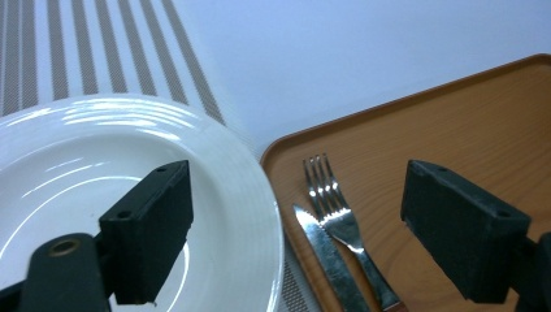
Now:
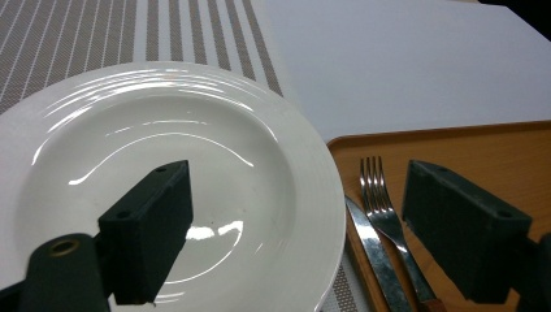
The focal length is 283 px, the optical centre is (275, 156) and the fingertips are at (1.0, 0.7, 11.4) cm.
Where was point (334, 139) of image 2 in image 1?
[272, 143]
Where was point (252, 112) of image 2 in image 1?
[174, 138]
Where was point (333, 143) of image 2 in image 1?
[272, 148]
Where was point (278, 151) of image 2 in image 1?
[205, 176]
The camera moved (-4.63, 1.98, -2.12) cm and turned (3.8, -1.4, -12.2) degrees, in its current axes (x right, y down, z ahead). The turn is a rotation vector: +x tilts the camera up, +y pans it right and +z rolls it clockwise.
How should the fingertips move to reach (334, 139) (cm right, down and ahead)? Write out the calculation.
Match in image 1: (272, 143)
Lens distortion: small
Corrected for the turn = (272, 143) rotated by (-3.8, 1.4, 12.2) degrees = (280, 162)
Disparity in x = 280 − 334 = -54 px
Pixels from centre = 280 − 275 = 5 px
Depth = (focal length × move right − pixels from centre × move ahead) ÷ disparity = (283 × (-4.63) − 5 × (-2.12)) ÷ (-54) = (-1310.29 − (-10.6)) ÷ (-54) = -1299.69 ÷ (-54) = 24.1 cm
Right of the camera = (x − centre x) × depth ÷ focal length = (334 − 275) × 24.1 ÷ 283 = 5.0 cm
Down from the camera = (y − centre y) × depth ÷ focal length = (139 − 156) × 24.1 ÷ 283 = -1.4 cm
From the fingertips = (right, down, depth) − fingertips = (5.0, -1.4, 24.1) − (1.0, 0.7, 11.4) = (4.0, -2.1, 12.7) cm
Between the fingers? no
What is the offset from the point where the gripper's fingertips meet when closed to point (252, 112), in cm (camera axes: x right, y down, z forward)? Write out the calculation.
Match in image 1: (174, 138)
Lens distortion: small
Corrected for the turn = (174, 138) rotated by (-3.8, 1.4, 12.2) degrees = (186, 137)
Disparity in x = 186 − 252 = -66 px
Pixels from centre = 186 − 275 = -89 px
Depth = (focal length × move right − pixels from centre × move ahead) ÷ disparity = (283 × (-4.63) − (-89) × (-2.12)) ÷ (-66) = (-1310.29 − 188.68) ÷ (-66) = -1498.97 ÷ (-66) = 22.7 cm
Right of the camera = (x − centre x) × depth ÷ focal length = (252 − 275) × 22.7 ÷ 283 = -1.8 cm
Down from the camera = (y − centre y) × depth ÷ focal length = (112 − 156) × 22.7 ÷ 283 = -3.5 cm
From the fingertips = (right, down, depth) − fingertips = (-1.8, -3.5, 22.7) − (1.0, 0.7, 11.4) = (-2.8, -4.2, 11.3) cm
Between the fingers? no
